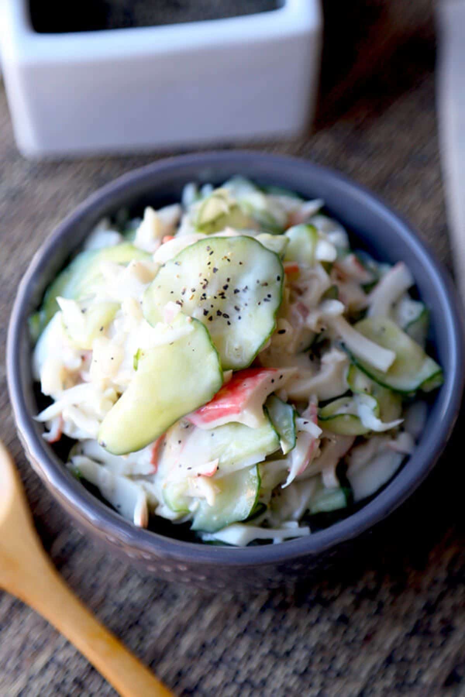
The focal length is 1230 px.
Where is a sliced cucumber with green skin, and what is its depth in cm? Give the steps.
Pixel: (223, 294)
Opposite edges: (162, 266), (274, 318)
Size in pixels = sqrt((274 - 162)^2 + (318 - 266)^2) = 123 px
Physical size ≈ 3.3 cm
Distance from the camera = focal length * physical size / size in pixels = 1230 * 3.3 / 123 = 33.0 cm
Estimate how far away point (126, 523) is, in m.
0.318
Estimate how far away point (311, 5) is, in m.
0.411
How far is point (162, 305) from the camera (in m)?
0.325
